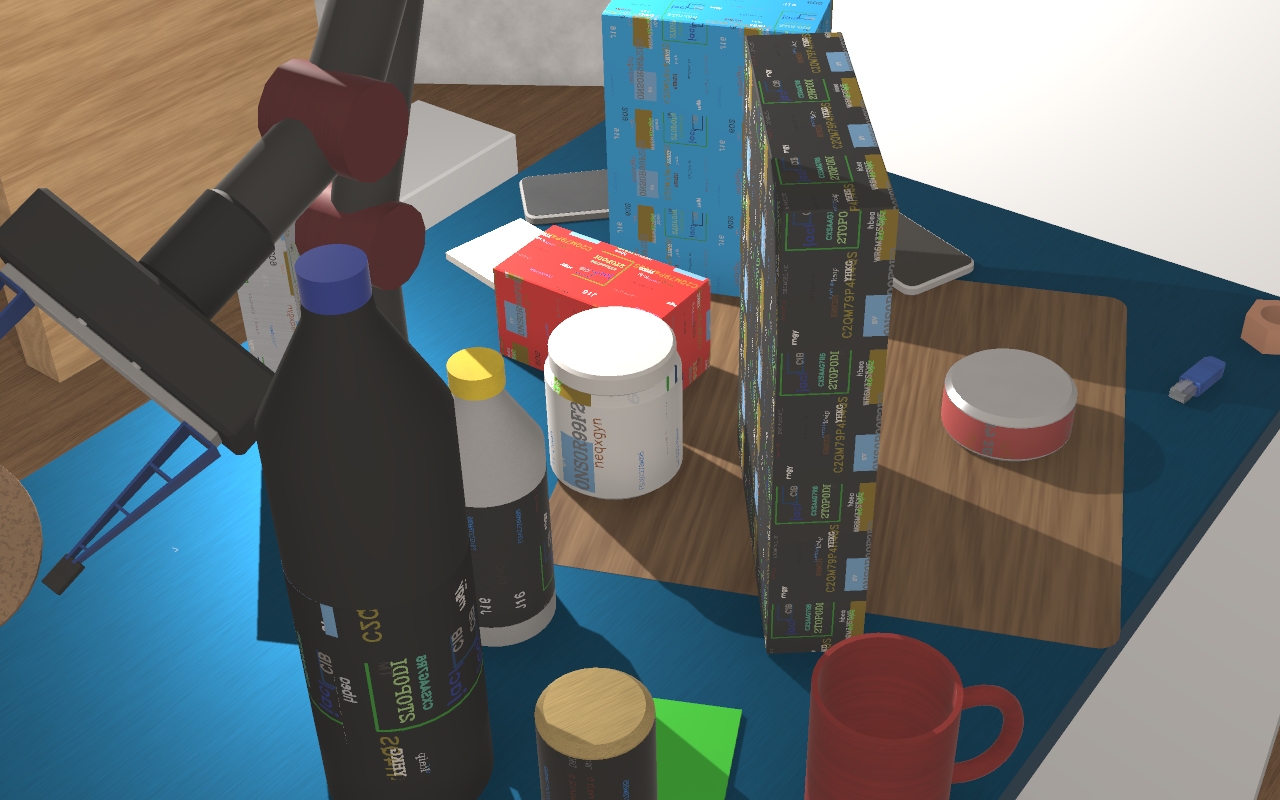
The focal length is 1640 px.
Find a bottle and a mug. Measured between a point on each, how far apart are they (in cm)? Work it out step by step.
Bottle: pixel (375, 545), depth ≈ 71.5 cm
Mug: pixel (895, 706), depth ≈ 82.9 cm
Gap in the image plane ≈ 26.1 cm
Depth gap = 82.9 - 71.5 = 11.4 cm
Straight-line distance = √(gap in the image plane² + depth gap²) = √(26.1² + 11.4²) = 28.5 cm
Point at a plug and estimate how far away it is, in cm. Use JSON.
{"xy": [1198, 379], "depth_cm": 110.3}
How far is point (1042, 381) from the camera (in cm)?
106.5
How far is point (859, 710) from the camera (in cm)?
83.3
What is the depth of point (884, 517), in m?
1.014
